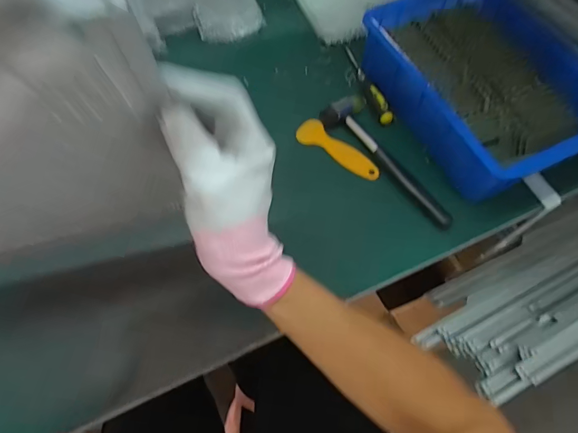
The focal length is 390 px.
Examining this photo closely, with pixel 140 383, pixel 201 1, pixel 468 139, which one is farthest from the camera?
pixel 201 1

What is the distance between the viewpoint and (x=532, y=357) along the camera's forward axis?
1.745 ft

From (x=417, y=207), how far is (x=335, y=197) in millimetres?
112

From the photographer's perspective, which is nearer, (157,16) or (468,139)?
(468,139)

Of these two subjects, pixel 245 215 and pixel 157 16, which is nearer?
pixel 245 215

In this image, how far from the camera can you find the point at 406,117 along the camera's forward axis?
1.710 feet

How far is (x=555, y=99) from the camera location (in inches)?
19.49

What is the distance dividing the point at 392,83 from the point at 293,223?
0.23 meters

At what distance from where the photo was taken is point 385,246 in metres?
0.52

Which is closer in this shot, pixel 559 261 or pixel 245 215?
pixel 245 215

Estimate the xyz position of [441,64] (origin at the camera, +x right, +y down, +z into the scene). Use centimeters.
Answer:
(20.6, -20.6, 52.3)

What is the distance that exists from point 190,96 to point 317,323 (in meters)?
0.18

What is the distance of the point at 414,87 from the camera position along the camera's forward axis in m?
0.49

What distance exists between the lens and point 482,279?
622mm

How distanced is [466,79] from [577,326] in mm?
381

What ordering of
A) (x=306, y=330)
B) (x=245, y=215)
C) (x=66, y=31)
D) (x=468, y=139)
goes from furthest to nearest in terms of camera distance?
(x=468, y=139), (x=306, y=330), (x=245, y=215), (x=66, y=31)

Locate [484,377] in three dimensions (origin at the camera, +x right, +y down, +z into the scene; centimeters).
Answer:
(27.8, 23.0, 54.8)

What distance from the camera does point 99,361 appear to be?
44.9 cm

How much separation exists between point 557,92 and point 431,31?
182mm

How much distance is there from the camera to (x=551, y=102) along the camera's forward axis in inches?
19.46

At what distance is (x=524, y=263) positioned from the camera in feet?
2.03

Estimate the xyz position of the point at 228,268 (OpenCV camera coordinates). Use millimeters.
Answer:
(-40, 35, 256)

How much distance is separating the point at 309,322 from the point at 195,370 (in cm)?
18.0
